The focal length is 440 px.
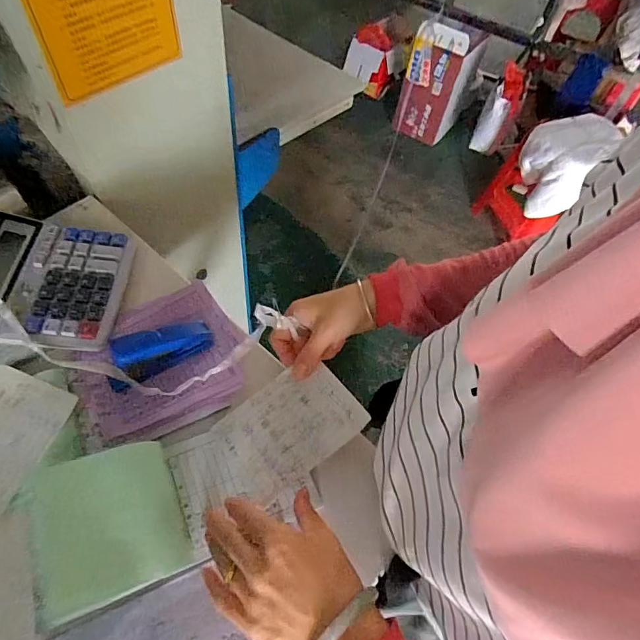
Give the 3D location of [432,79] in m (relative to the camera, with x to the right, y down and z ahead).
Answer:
(0.465, -1.005, 1.857)

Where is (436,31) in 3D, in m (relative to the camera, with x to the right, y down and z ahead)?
(0.456, -1.140, 1.763)

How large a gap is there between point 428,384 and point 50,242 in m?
0.447

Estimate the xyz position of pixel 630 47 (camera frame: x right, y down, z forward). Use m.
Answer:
(1.403, -1.232, 2.054)

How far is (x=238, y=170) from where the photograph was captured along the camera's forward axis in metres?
1.007

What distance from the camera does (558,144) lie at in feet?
4.958

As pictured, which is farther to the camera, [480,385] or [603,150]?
[603,150]

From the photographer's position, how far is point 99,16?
1.456ft

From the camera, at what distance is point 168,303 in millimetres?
483

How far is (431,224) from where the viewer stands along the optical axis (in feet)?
6.163

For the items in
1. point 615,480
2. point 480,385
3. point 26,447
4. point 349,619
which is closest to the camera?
point 615,480

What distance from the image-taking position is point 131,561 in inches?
12.70

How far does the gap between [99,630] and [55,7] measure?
551 millimetres

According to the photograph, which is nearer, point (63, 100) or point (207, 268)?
point (63, 100)

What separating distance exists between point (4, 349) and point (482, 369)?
1.479 ft

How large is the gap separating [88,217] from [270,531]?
0.455 m

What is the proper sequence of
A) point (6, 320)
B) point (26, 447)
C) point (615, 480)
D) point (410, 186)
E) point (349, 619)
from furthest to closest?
point (410, 186)
point (6, 320)
point (26, 447)
point (349, 619)
point (615, 480)

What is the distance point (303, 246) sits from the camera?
5.648 ft

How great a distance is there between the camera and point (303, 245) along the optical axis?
5.649ft

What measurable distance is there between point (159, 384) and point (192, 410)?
47 millimetres

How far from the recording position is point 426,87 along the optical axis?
6.112 feet

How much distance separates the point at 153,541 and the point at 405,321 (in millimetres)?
294

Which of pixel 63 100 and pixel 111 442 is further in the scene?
pixel 63 100
